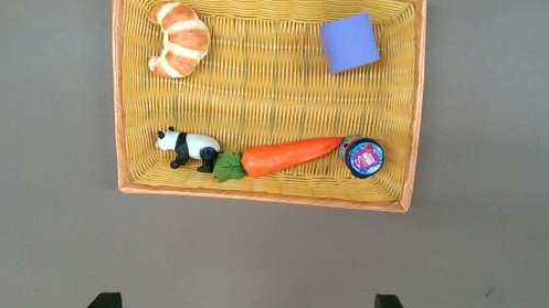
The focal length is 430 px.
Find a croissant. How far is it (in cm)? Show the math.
Pixel: (187, 36)
Edges: (178, 3), (178, 77)
Size in the image = 77 − 3 = 74 px
True size ≈ 9.6 cm
Depth = focal length × true size / size in the image = 430 × 9.6 / 74 = 55.8 cm
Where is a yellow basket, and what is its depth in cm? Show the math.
Pixel: (263, 87)
Edges: (114, 80), (421, 102)
Size in the image = √((421 − 114)² + (102 − 80)²) = 308 px
True size ≈ 39.9 cm
Depth = focal length × true size / size in the image = 430 × 39.9 / 308 = 55.7 cm
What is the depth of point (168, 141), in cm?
59.9
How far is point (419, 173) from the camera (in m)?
0.631
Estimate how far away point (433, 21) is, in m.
0.596
